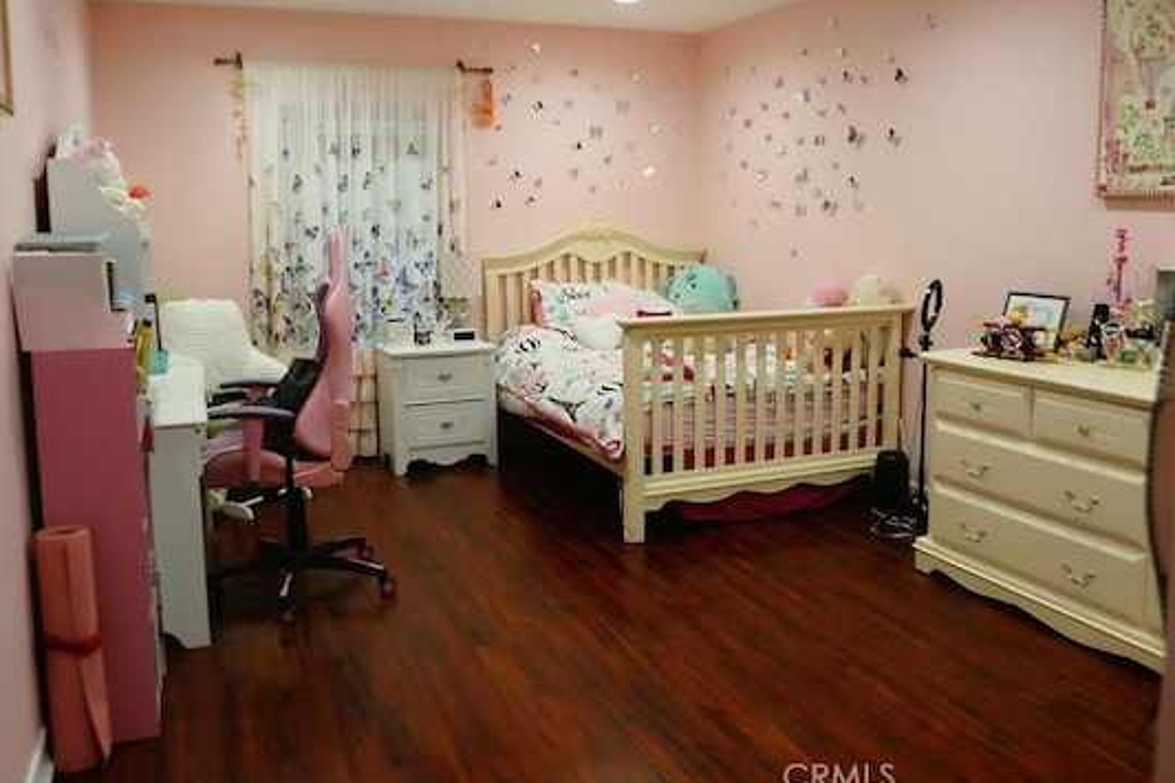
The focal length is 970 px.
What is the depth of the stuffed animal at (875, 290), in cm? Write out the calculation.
Opposite edges: (848, 292), (897, 293)
Physical span ≈ 22.1 cm
Apparent span = √((897 − 848)² + (293 − 292)²) = 49 px
Depth = focal length × physical span / apparent span = 970 × 22.1 / 49 = 437.5 cm
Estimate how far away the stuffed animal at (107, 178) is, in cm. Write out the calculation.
Opposite edges: (77, 145), (145, 219)
Physical span ≈ 30.0 cm
Apparent span = √((145 − 77)² + (219 − 145)²) = 100 px
Depth = focal length × physical span / apparent span = 970 × 30.0 / 100 = 291.0 cm
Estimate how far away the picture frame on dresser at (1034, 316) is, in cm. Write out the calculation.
Opposite edges: (1003, 314), (1066, 314)
Physical span ≈ 23.0 cm
Apparent span = 1066 − 1003 = 63 px
Depth = focal length × physical span / apparent span = 970 × 23.0 / 63 = 354.1 cm
